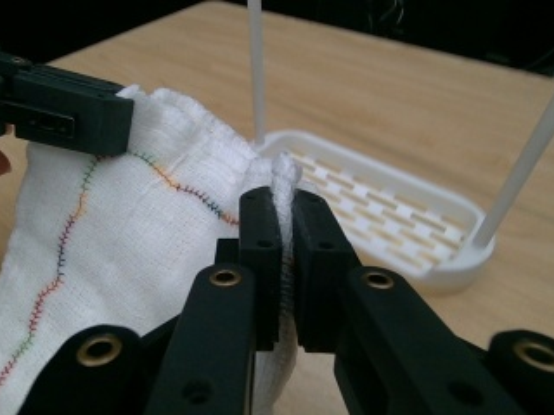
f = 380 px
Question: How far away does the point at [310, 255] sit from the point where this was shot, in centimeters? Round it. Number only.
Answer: 8

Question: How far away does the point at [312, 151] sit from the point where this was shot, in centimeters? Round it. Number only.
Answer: 29

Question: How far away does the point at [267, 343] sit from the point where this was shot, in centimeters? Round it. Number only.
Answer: 8

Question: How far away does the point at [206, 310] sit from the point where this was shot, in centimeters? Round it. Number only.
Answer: 6

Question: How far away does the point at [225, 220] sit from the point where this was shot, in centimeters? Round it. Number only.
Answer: 12

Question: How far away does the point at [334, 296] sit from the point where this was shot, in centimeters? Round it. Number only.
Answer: 8

